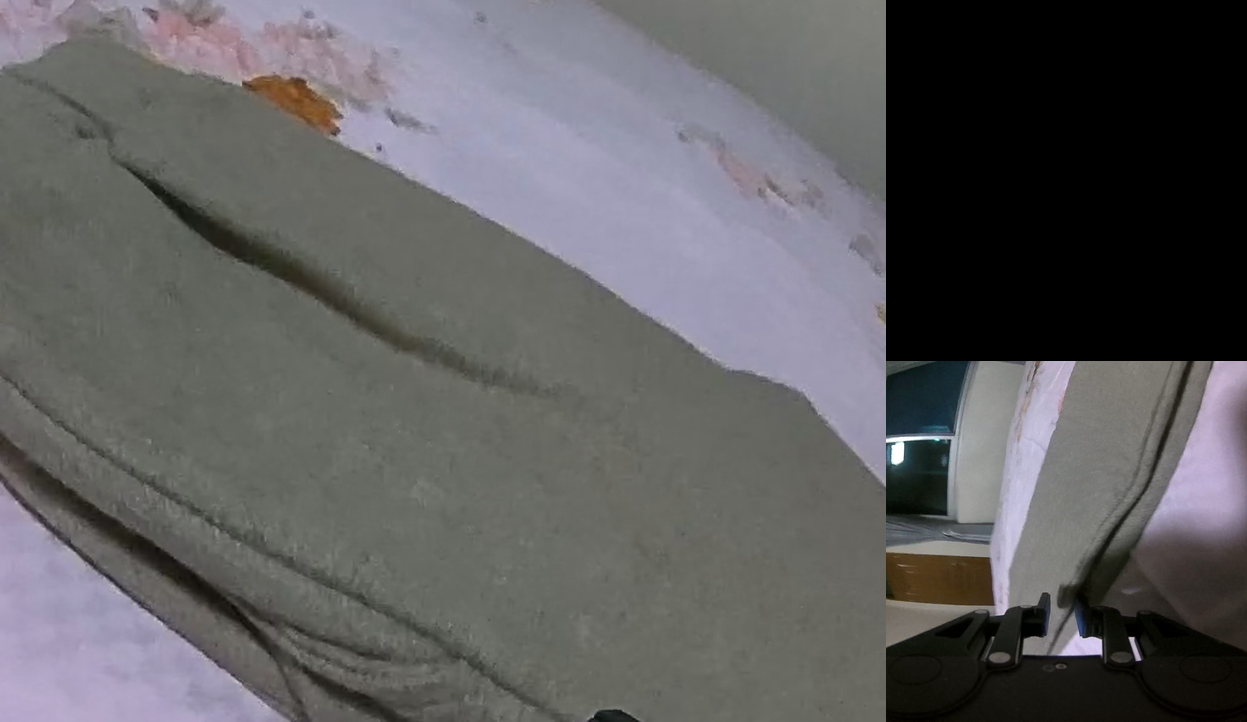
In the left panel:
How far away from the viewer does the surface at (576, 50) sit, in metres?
0.861 m

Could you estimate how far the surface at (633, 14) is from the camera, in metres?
1.724 m

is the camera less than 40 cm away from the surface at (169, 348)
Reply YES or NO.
YES

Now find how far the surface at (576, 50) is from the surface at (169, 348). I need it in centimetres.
75.0 cm

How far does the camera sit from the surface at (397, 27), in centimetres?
61.5 cm

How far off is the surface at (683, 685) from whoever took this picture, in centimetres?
22.5 cm

